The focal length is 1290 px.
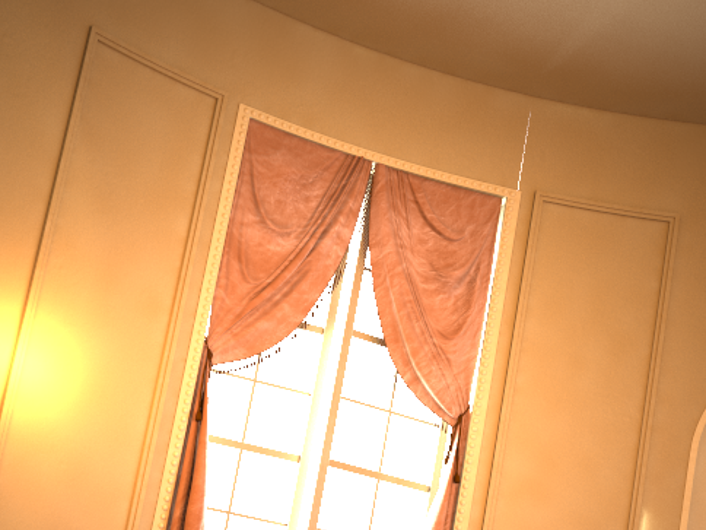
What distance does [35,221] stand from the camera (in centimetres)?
522

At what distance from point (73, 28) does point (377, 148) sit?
1527 mm

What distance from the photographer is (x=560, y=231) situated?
6291 millimetres

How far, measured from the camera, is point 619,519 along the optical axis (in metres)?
5.86

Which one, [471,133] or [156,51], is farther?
[471,133]

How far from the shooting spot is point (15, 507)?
197 inches

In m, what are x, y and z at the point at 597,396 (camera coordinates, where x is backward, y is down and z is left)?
(-6.05, 0.61, -1.14)

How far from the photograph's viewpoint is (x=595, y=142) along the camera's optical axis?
6441 mm

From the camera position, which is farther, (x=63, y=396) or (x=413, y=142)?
(x=413, y=142)

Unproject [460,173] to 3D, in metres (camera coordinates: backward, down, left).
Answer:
(-6.30, -0.43, -0.51)

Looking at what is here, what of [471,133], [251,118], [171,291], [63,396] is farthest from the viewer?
[471,133]

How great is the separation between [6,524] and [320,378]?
1682mm

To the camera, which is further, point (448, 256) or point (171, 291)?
point (448, 256)

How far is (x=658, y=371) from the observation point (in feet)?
19.8

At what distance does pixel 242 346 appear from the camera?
18.8 ft

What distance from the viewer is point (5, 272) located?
200 inches

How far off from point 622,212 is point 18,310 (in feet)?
9.54

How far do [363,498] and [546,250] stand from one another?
4.85 feet

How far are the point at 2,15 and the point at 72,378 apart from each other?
4.76 ft

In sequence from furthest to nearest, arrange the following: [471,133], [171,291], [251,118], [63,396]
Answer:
1. [471,133]
2. [251,118]
3. [171,291]
4. [63,396]

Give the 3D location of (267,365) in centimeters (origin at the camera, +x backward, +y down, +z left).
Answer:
(-598, 47, 40)

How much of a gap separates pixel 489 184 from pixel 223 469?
1.87 m

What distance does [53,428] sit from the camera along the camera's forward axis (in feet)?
16.9
